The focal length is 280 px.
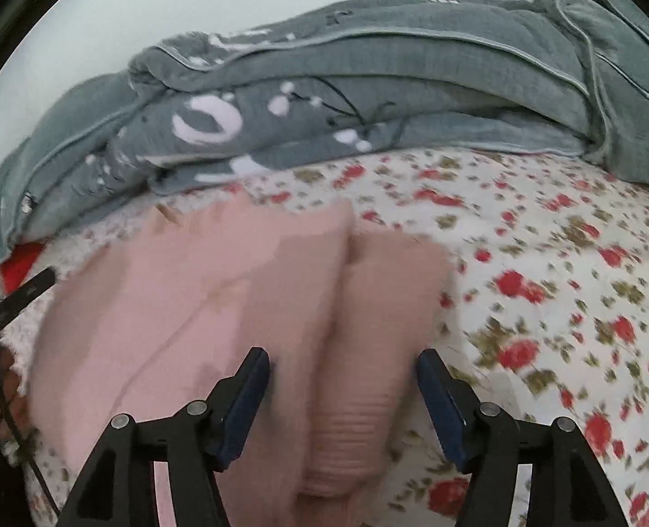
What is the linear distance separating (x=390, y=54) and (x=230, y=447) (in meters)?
0.299

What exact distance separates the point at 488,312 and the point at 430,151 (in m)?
0.187

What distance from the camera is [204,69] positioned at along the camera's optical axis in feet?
0.903

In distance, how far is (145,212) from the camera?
342mm

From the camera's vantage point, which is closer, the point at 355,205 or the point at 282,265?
the point at 282,265

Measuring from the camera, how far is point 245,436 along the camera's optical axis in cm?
7.5

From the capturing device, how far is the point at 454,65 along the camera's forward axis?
7.57 inches

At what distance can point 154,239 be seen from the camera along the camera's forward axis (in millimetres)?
234

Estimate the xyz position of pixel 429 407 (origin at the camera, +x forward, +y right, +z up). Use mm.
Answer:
(85, 37, -51)

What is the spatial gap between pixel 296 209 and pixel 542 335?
20.5cm

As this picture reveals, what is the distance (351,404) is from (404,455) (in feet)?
0.099

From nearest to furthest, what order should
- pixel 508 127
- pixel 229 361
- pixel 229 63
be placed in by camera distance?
pixel 229 361 < pixel 508 127 < pixel 229 63

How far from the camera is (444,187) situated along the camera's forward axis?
0.209 m

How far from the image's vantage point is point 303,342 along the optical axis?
0.369ft

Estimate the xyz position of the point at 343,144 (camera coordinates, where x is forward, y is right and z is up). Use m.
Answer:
(0.268, 0.018, 0.122)

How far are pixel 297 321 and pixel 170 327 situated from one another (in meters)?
0.088

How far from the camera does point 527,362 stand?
0.096 meters

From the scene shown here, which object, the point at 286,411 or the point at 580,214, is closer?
the point at 286,411

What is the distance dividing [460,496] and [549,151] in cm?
32.7

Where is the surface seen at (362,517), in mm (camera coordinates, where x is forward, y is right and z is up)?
(70, 12, -93)

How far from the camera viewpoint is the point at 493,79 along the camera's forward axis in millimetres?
188

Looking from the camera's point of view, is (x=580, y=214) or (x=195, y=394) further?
(x=580, y=214)

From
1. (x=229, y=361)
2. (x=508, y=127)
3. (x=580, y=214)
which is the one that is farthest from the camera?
(x=508, y=127)
